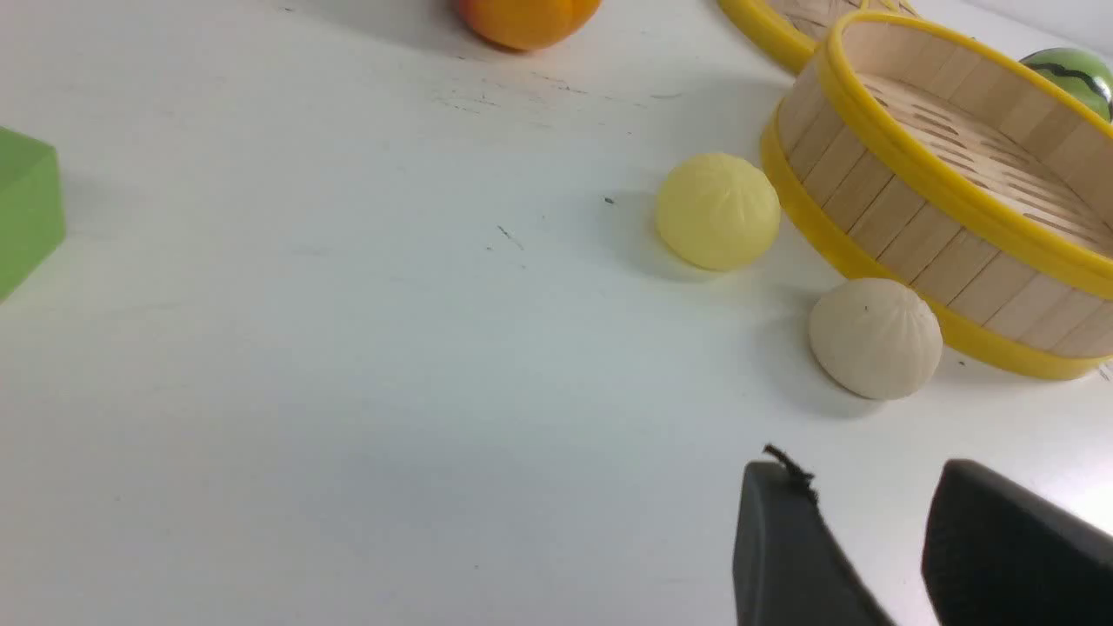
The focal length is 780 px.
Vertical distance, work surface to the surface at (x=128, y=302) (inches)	0
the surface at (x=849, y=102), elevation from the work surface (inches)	2
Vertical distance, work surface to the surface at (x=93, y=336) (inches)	0
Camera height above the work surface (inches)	8
